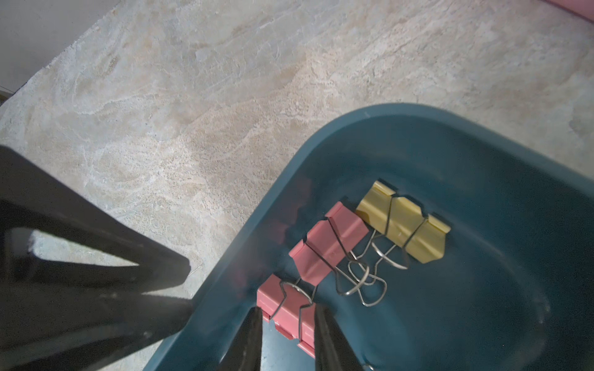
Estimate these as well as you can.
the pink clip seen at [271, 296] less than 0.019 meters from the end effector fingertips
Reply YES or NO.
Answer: NO
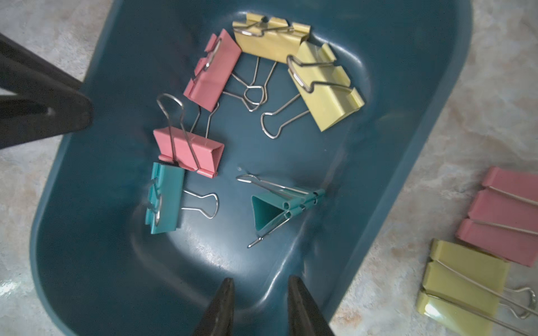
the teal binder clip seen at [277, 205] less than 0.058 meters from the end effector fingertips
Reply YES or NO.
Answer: YES
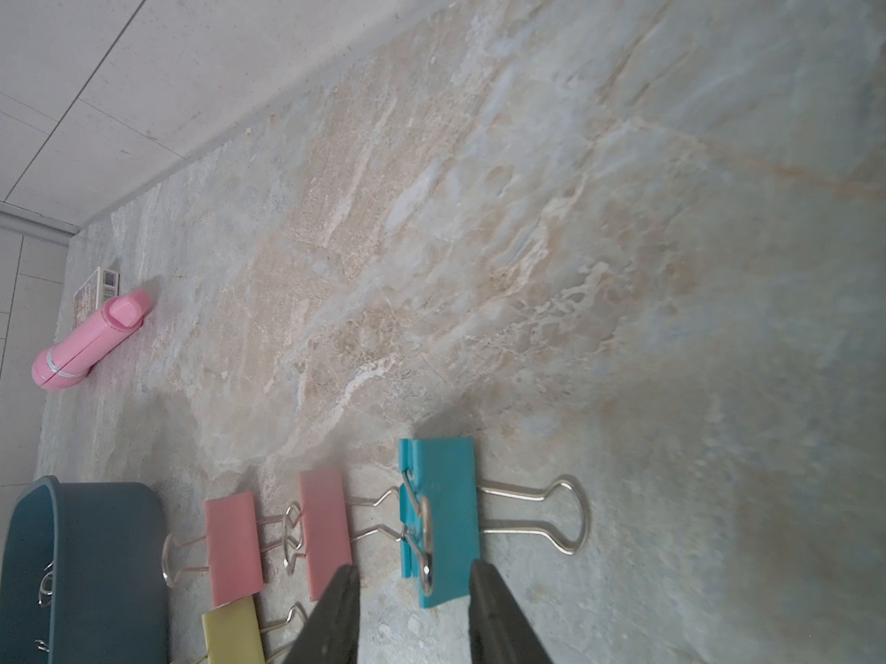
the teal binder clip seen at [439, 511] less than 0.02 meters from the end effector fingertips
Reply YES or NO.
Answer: NO
